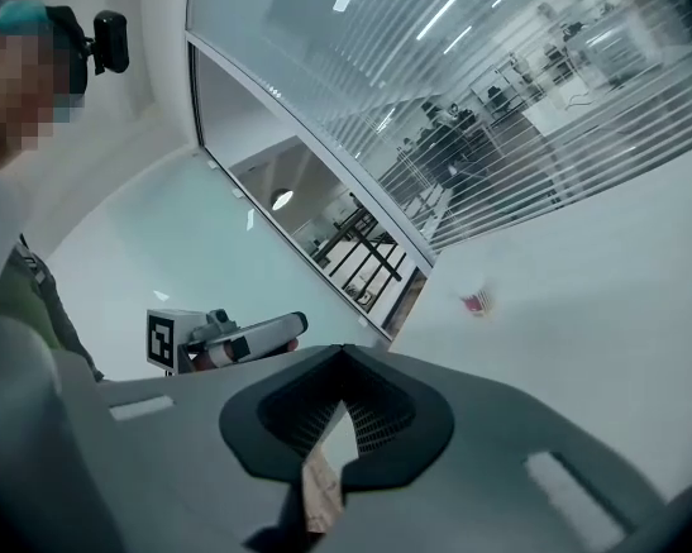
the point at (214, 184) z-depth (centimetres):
115.9
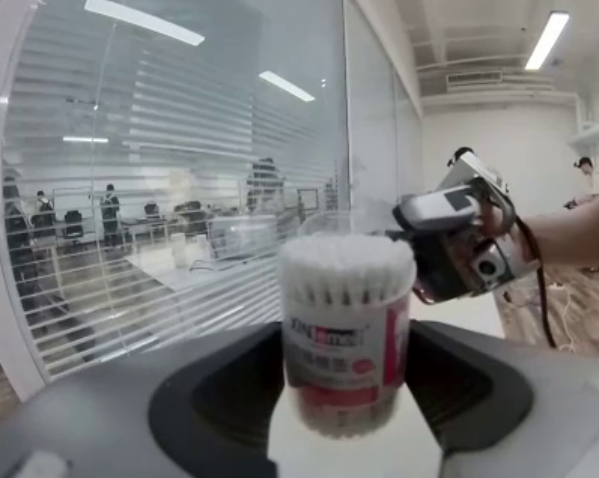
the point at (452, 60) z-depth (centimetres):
231.6
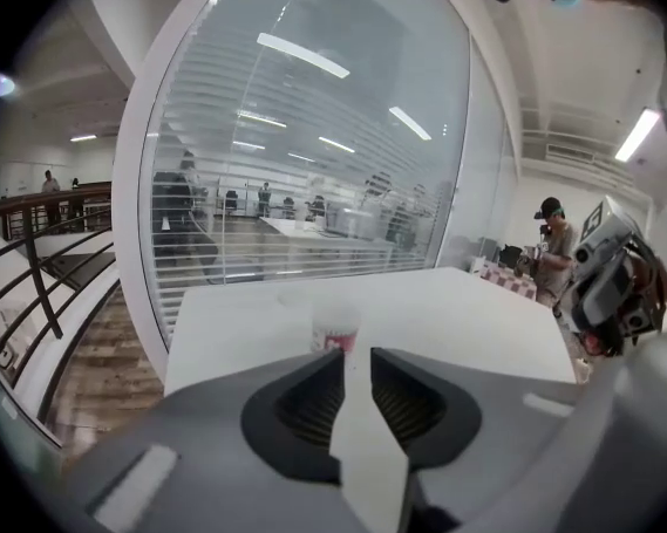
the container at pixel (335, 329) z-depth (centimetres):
17.8
